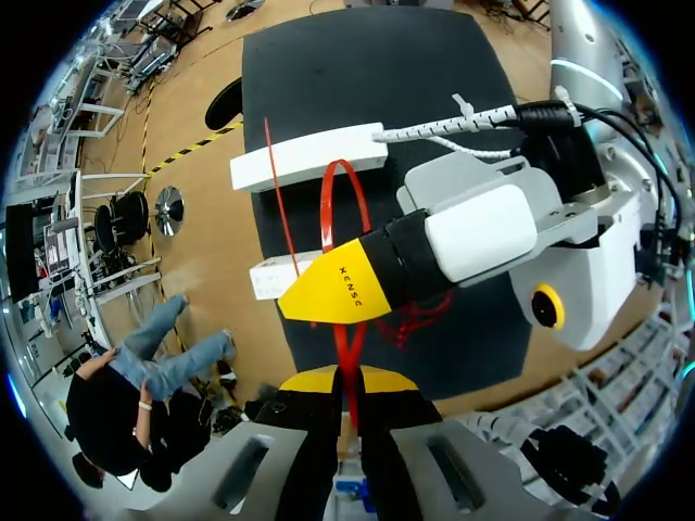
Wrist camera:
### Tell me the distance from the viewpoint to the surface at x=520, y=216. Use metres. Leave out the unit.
0.048

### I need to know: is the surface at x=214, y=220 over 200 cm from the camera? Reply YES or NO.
NO

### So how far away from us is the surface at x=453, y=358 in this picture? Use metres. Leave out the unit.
0.542

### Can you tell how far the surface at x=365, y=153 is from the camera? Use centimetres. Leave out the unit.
33.7

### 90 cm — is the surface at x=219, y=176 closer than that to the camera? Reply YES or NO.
NO

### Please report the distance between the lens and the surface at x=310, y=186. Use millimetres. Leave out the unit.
463

